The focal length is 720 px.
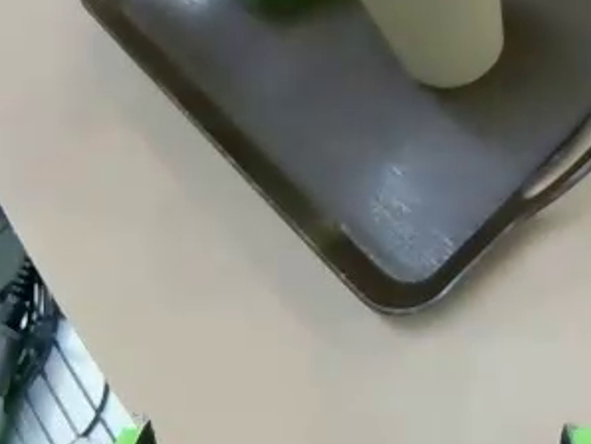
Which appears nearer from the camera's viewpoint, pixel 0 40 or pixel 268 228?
pixel 268 228

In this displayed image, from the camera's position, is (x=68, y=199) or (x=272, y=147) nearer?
(x=272, y=147)

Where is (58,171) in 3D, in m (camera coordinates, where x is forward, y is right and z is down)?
(0.525, -0.180, -0.039)

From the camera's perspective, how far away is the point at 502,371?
36.2 centimetres

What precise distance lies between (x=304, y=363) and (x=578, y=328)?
0.505ft

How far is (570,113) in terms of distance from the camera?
0.386 m

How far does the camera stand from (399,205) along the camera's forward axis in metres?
0.408

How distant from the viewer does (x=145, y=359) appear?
0.448 metres

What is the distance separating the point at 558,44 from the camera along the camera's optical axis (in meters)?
0.401

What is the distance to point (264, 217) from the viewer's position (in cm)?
44.5

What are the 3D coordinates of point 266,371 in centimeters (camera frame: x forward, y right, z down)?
(41.3, -1.7, 8.7)

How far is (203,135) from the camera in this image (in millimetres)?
481

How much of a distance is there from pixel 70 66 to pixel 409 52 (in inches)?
11.78

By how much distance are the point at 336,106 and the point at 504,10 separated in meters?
0.121

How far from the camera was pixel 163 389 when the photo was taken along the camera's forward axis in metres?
0.436

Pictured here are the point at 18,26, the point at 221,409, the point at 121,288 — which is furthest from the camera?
the point at 18,26

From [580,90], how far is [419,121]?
9.7 cm

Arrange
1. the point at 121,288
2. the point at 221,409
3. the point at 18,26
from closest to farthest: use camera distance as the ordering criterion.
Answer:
the point at 221,409 → the point at 121,288 → the point at 18,26

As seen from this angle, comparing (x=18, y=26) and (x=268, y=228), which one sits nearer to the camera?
(x=268, y=228)

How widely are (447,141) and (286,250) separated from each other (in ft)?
0.377

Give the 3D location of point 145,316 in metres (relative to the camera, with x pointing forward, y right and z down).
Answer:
(0.457, -0.097, 0.060)

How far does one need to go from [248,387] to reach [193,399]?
0.126 ft

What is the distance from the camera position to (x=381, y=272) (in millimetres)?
399
